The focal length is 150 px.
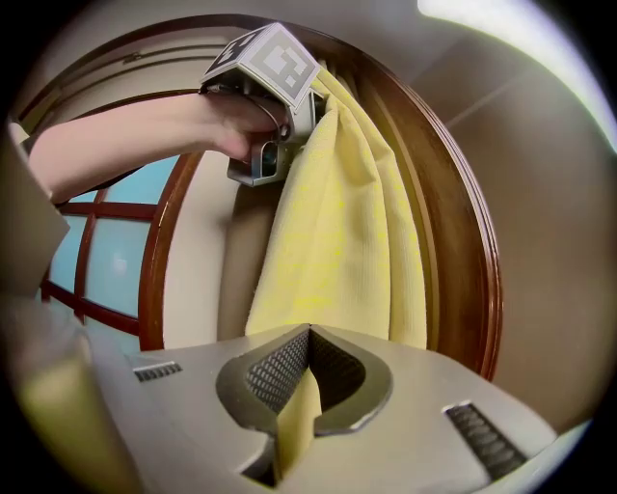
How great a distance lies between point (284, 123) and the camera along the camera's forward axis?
0.122 m

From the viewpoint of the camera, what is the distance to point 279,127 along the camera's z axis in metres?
0.124

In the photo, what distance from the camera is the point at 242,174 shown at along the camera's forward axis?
0.160 m

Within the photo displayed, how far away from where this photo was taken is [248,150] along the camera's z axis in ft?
0.452

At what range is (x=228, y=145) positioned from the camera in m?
0.121

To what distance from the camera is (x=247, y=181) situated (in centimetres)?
15.4

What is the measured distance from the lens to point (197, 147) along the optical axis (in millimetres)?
104

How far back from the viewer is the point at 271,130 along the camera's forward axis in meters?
0.127

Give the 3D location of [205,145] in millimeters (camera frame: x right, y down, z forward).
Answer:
(-101, -101, 107)

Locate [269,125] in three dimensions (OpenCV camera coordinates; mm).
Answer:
(-41, -128, 123)

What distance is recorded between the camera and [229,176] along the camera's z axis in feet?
0.543

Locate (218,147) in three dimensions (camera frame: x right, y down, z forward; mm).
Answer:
(-92, -103, 117)
